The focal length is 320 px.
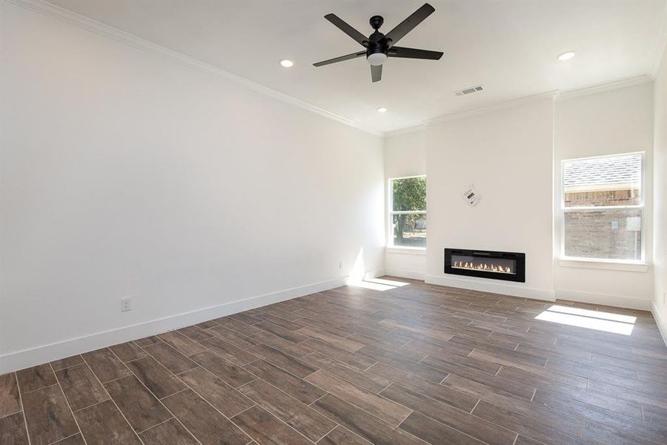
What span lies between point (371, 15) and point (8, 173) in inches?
124

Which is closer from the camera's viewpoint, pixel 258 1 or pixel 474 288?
pixel 258 1

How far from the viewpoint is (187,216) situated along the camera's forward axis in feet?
11.5

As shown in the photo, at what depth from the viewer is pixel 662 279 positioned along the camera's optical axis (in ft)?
10.6

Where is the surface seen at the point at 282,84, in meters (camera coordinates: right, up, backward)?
(-0.66, 1.79, -4.18)

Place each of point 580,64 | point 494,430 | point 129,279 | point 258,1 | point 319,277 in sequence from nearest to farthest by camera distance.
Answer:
point 494,430 < point 258,1 < point 129,279 < point 580,64 < point 319,277

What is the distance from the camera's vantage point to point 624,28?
2.96 metres

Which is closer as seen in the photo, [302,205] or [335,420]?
[335,420]

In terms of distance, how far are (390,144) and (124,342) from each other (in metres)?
5.46

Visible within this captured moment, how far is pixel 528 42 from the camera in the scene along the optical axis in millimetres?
3170

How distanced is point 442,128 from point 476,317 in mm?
3265

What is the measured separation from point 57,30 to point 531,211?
5.75m

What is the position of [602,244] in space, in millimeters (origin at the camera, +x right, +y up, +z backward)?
(3655, -297, -4375)

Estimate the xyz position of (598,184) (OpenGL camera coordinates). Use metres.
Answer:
(3.62, 0.52, -4.39)

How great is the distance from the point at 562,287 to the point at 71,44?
633cm

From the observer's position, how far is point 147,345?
2.95 meters

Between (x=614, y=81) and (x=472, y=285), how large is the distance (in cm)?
333

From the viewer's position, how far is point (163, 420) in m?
1.88

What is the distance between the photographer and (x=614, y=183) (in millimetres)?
4289

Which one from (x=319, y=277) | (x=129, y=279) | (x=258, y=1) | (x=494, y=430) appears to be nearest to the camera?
(x=494, y=430)

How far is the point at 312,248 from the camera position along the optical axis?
4996 mm

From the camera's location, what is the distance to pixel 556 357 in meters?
2.71

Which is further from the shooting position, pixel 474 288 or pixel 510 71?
pixel 474 288
